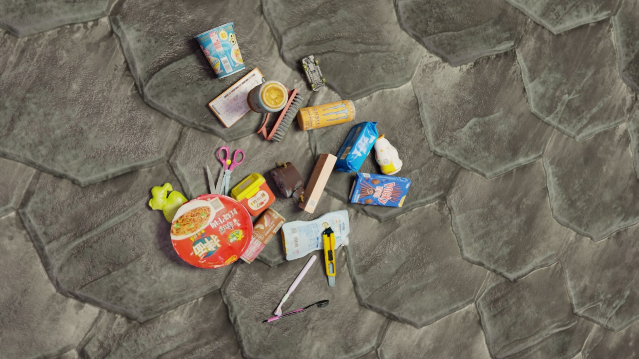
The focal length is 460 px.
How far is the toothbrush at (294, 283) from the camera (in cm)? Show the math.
Opposite edges: (314, 254), (275, 316)
True size across the line of sight ~ 19.6 cm
Size in pixels = sqrt((314 - 275)**2 + (316 - 254)**2) = 73 px
Distance = focal length * true size / size in pixels = 460 * 19.6 / 73 = 123.5 cm
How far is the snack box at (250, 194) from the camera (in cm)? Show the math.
Opposite edges: (234, 199), (263, 176)
True size across the line of sight ~ 9.2 cm
Size in pixels = sqrt((263 - 234)**2 + (199 - 176)**2) = 37 px
Distance = focal length * true size / size in pixels = 460 * 9.2 / 37 = 114.4 cm
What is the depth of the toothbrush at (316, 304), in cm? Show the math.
Opposite edges: (263, 322), (329, 300)
True size across the line of sight ~ 19.1 cm
Size in pixels = sqrt((329 - 263)**2 + (322 - 300)**2) = 70 px
Distance = focal length * true size / size in pixels = 460 * 19.1 / 70 = 125.5 cm
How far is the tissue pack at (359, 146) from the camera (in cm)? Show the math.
Opposite edges: (371, 121), (342, 171)
True size across the line of sight ~ 15.3 cm
Size in pixels = sqrt((371 - 342)**2 + (171 - 121)**2) = 58 px
Distance = focal length * true size / size in pixels = 460 * 15.3 / 58 = 121.3 cm
